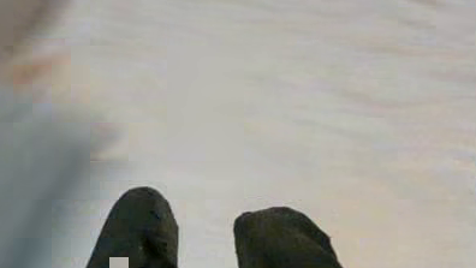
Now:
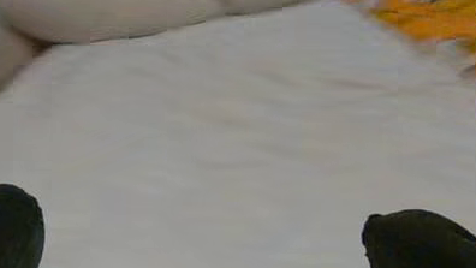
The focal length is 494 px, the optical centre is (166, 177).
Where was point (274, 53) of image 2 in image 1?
out of view
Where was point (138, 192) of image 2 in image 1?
[329, 137]
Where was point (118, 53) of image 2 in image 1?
out of view
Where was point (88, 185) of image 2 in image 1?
[247, 130]
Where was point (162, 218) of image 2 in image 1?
[389, 168]
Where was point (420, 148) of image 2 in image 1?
out of view
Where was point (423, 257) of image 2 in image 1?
on the gripper
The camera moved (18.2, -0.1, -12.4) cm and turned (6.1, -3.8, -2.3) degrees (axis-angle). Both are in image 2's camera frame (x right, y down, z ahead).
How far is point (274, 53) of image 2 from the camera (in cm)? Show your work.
Match in image 1: out of view, so can't triangulate
Depth ≈ 80.9 cm
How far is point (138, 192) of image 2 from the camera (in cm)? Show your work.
Match in image 1: (329, 137)
Lens distortion: small
With the camera's turn undone = (329, 137) rotated by (-6.1, 3.8, 2.3) degrees = (366, 197)
Disparity in x = 366 - 138 = 228 px
Pixels from centre = 366 - 166 = 200 px
Depth = (focal length * move right - pixels from centre * move ahead) / disparity = (494 * 18.2 - 200 * (-12.4)) / 228 = (8990.8 - (-2480)) / 228 = 11470.8 / 228 = 50.3 cm
